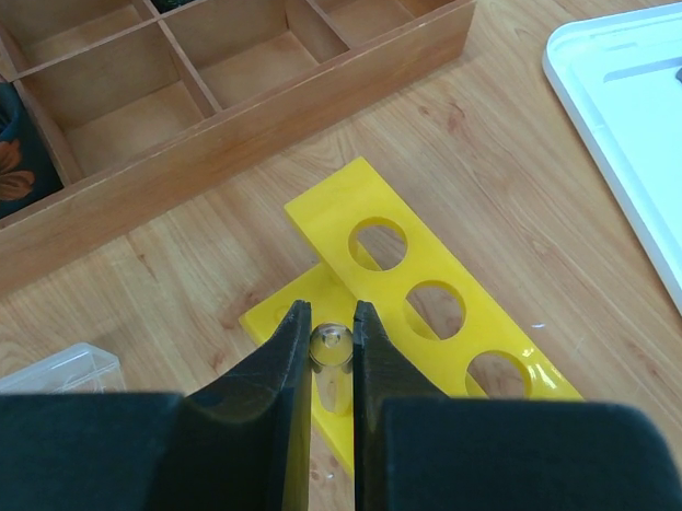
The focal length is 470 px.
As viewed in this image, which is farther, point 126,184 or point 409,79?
point 409,79

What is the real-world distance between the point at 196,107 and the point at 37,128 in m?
0.094

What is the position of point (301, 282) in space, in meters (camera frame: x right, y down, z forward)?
(-0.020, 0.014, 0.246)

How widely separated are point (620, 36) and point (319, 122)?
225 millimetres

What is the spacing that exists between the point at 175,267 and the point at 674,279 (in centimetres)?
27.6

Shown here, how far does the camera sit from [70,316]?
0.843 feet

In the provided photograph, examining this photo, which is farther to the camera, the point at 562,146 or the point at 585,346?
the point at 562,146

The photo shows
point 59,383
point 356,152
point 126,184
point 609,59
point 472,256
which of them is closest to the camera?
point 59,383

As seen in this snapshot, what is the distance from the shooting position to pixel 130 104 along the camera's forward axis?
31.0cm

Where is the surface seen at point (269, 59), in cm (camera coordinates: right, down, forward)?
(-4.9, -13.5, 32.5)

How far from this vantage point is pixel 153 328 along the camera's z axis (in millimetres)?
254

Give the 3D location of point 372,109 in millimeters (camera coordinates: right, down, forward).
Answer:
(21, -97, 311)

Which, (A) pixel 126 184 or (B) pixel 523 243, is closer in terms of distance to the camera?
(A) pixel 126 184

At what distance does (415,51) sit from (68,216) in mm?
220

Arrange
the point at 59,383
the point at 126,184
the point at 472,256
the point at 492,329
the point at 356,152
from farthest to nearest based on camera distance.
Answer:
1. the point at 356,152
2. the point at 472,256
3. the point at 126,184
4. the point at 59,383
5. the point at 492,329

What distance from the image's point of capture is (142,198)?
0.861 ft

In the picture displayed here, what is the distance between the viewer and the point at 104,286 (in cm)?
26.4

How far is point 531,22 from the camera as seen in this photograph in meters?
0.342

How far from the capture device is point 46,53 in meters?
0.327

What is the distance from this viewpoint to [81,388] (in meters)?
0.221

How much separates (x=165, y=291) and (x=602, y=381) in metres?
0.239

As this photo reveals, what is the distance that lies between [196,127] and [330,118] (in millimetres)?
88

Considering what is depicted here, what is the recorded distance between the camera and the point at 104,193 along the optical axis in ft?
0.795
